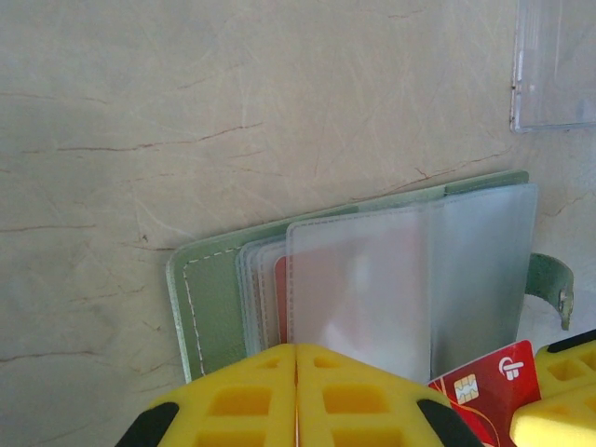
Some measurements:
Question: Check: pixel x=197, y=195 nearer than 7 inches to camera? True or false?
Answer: True

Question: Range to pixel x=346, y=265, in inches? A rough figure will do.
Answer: The distance between the lens and pixel x=346, y=265 is 4 inches.

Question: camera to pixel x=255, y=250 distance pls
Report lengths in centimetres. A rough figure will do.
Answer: The z-distance from the camera to pixel x=255, y=250 is 9 centimetres.

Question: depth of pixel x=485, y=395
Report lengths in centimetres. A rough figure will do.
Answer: Pixel x=485, y=395 sits 13 centimetres from the camera.

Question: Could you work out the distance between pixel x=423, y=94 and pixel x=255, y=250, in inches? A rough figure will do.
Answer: The distance separating pixel x=423, y=94 and pixel x=255, y=250 is roughly 3 inches.

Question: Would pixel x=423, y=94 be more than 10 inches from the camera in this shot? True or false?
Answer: False

